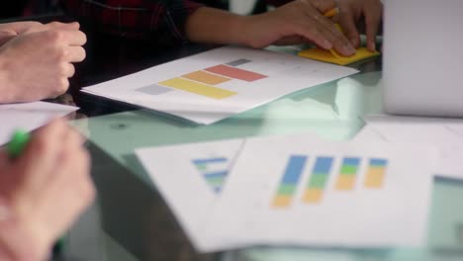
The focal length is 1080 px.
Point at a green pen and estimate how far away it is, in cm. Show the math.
Pixel: (17, 151)
Edge pixels: (14, 132), (60, 252)
Size in pixels = √((60 - 14)² + (252 - 132)²) = 129 px
Physical size ≈ 11.9 cm
Distance = focal length × physical size / size in pixels = 1080 × 11.9 / 129 = 99.6 cm
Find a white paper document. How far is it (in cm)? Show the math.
Pixel: (219, 82)
Edge pixels: (82, 90), (355, 70)
Size in pixels = √((355 - 82)² + (90 - 70)²) = 274 px
Physical size ≈ 33.8 cm
Distance = focal length × physical size / size in pixels = 1080 × 33.8 / 274 = 133.2 cm
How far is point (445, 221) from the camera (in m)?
1.013
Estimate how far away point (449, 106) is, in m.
1.228
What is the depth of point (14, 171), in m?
0.977
